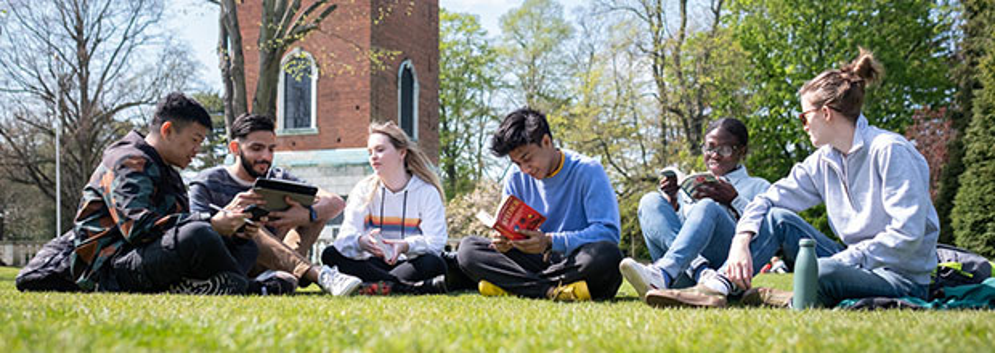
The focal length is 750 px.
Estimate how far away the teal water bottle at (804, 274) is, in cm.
384.8
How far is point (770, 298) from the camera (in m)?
4.309
